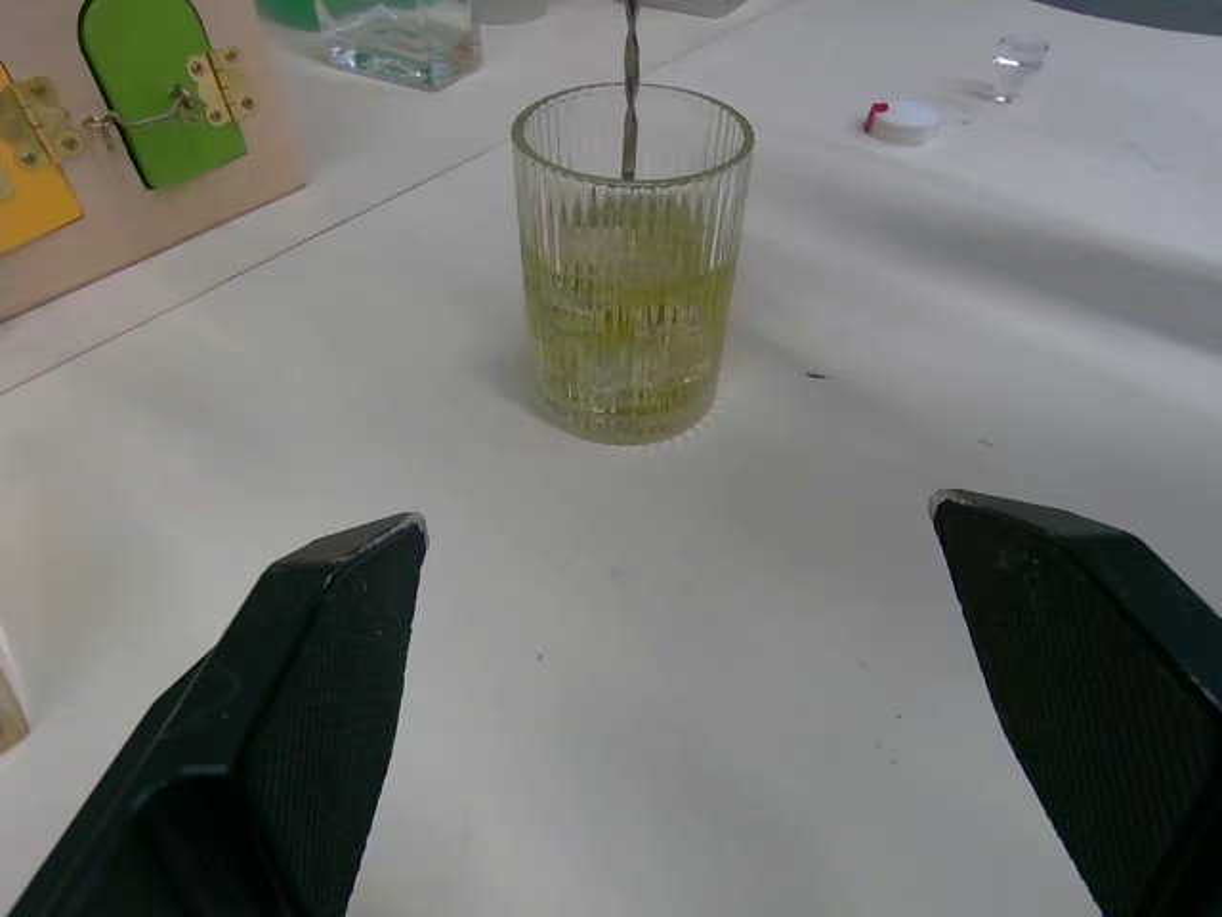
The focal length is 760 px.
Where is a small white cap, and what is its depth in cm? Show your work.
Position in the image: (902, 123)
Opposite edges: (867, 116), (938, 128)
Size in pixels = sqrt((938 - 867)^2 + (128 - 116)^2) = 72 px
Real size: about 3.9 cm
Distance from the camera = focal length * real size / size in pixels = 760 * 3.9 / 72 = 41.2 cm
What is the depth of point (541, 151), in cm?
23.7
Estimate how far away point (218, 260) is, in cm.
32.7
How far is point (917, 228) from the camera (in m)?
0.348
